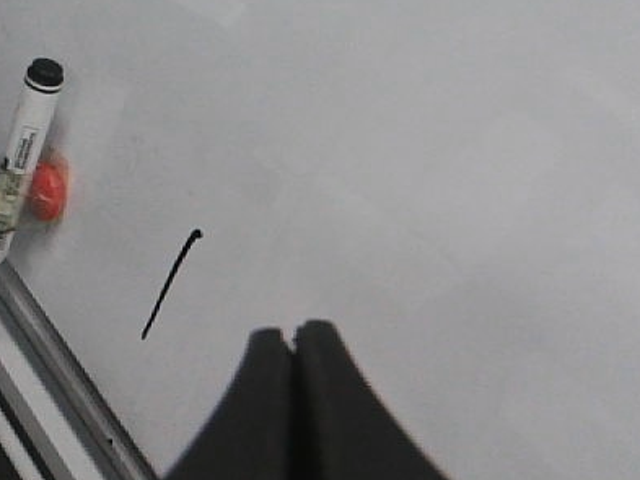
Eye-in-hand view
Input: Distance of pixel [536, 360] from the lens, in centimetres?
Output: 22.2
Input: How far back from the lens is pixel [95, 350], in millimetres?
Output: 380
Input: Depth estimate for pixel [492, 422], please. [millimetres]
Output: 237
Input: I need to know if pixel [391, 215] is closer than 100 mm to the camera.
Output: no
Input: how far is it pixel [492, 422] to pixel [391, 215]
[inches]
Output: 2.6
